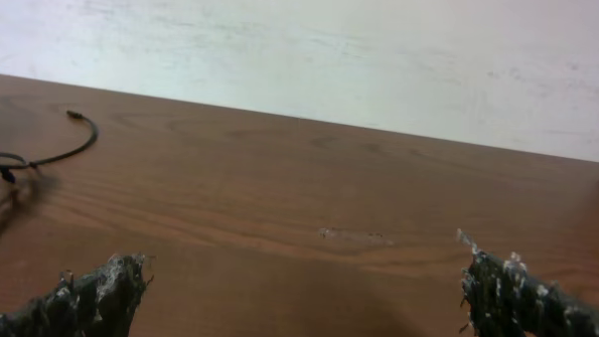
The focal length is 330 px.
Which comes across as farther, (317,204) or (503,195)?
(503,195)

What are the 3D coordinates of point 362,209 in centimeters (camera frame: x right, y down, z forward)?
(7.6, 5.0, 39.3)

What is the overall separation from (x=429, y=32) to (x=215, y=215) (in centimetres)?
42.0

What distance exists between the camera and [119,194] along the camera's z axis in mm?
365

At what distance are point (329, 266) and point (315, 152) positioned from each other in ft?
0.720

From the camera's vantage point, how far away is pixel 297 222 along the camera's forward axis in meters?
0.360

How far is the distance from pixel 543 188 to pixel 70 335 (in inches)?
23.39

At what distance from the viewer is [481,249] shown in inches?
14.10

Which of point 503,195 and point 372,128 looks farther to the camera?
point 372,128

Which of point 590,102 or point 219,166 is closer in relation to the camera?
point 219,166

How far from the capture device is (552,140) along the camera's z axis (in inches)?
22.80

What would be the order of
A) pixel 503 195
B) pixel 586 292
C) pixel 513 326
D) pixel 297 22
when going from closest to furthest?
pixel 513 326
pixel 586 292
pixel 503 195
pixel 297 22

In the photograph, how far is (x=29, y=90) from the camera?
565 millimetres

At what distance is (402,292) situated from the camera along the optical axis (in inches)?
11.70

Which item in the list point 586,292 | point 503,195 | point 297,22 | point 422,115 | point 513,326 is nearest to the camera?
point 513,326

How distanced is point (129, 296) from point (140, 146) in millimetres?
415

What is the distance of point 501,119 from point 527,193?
15.5cm

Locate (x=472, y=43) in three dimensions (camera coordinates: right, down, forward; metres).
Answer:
(0.270, -0.195, 0.509)

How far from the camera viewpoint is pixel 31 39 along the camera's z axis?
1.850 feet

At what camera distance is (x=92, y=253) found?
0.293 meters

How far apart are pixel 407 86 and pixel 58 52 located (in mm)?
611

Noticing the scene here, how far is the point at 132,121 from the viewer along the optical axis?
51.4 centimetres

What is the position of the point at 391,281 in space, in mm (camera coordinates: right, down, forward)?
(86, 106, 307)
